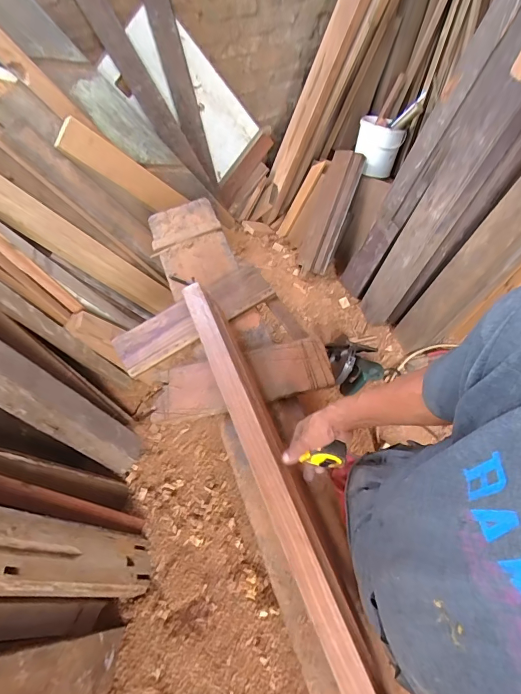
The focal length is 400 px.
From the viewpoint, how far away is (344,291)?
1.682 meters

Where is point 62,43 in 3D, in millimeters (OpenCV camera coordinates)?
(-573, -884, 1252)

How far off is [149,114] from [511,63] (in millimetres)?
1141

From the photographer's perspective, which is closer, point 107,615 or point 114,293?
point 107,615

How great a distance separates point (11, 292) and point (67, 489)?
1.699 feet

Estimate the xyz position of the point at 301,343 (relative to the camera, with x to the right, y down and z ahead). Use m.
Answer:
(0.096, -0.006, 0.888)

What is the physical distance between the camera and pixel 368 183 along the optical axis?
161.2cm

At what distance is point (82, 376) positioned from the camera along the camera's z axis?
1237 mm

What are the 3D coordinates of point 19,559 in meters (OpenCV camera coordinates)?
(-0.455, 0.406, 0.763)

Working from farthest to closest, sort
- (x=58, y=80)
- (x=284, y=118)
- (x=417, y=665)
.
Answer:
(x=284, y=118) > (x=58, y=80) > (x=417, y=665)

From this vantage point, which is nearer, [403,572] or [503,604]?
[503,604]

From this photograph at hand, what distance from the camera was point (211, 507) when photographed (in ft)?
3.648

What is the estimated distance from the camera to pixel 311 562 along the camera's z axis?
565 millimetres

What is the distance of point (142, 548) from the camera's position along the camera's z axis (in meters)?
1.067

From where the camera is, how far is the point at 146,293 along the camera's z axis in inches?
55.88

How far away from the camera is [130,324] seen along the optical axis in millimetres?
1412

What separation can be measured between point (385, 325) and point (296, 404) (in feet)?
2.904

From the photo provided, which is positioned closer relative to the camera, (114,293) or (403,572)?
(403,572)

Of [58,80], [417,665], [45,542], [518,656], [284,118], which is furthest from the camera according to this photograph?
[284,118]

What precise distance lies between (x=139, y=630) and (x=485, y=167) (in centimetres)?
152.9

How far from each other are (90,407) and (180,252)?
0.504 m

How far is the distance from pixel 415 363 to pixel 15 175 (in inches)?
57.02

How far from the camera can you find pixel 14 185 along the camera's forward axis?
1.212 m
